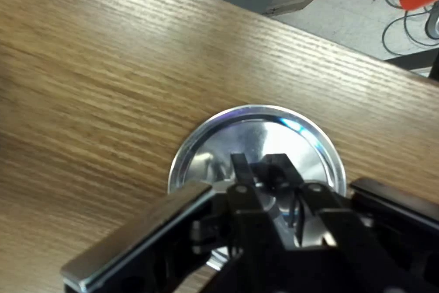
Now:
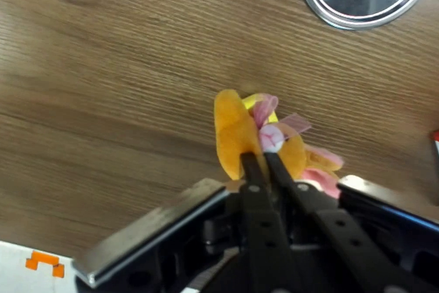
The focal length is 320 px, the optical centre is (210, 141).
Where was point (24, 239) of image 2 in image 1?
out of view
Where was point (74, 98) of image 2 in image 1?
out of view
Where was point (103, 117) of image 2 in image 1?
out of view
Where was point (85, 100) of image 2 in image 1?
out of view
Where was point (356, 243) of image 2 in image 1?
on the gripper
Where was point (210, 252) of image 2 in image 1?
on the gripper
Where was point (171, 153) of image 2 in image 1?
out of view
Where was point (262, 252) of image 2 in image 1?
on the gripper
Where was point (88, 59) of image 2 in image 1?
out of view
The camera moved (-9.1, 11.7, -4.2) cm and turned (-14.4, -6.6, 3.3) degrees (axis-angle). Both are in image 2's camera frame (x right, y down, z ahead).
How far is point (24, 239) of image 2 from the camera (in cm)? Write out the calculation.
Same point in image 1: out of view, so can't triangulate
Depth ≈ 33.5 cm
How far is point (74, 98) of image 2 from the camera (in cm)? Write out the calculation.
Same point in image 1: out of view, so can't triangulate
Depth ≈ 27.4 cm
